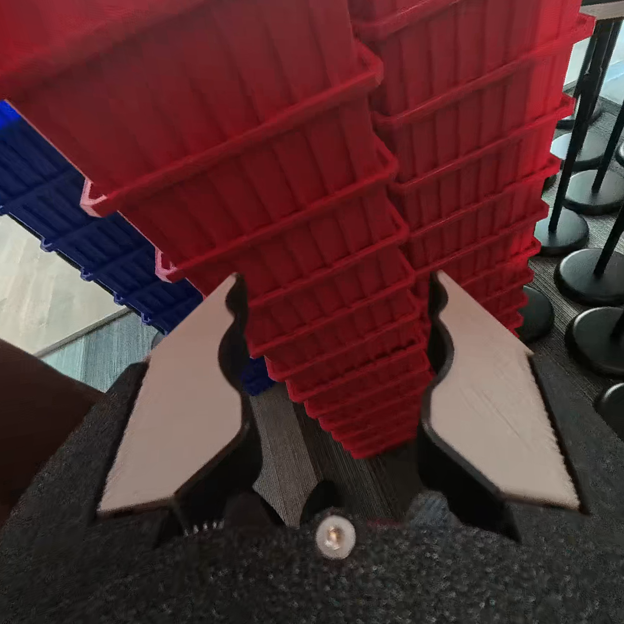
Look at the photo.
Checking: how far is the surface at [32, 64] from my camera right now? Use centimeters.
23.4 centimeters
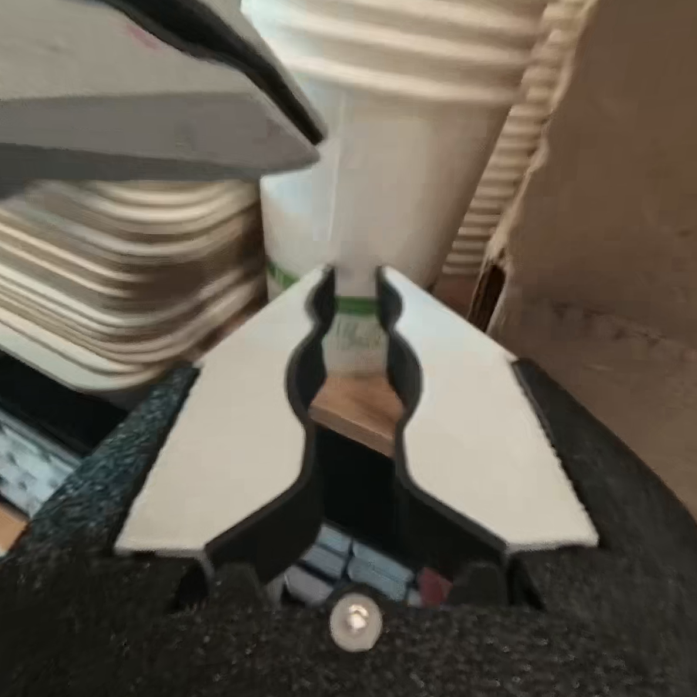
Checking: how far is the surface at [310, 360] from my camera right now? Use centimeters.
10.2 centimeters
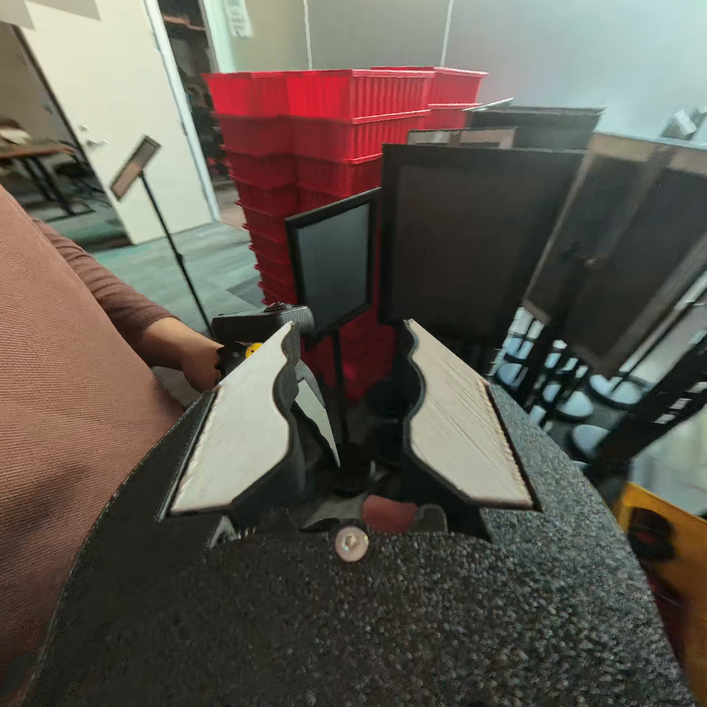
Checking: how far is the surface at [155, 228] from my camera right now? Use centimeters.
326.4 centimeters
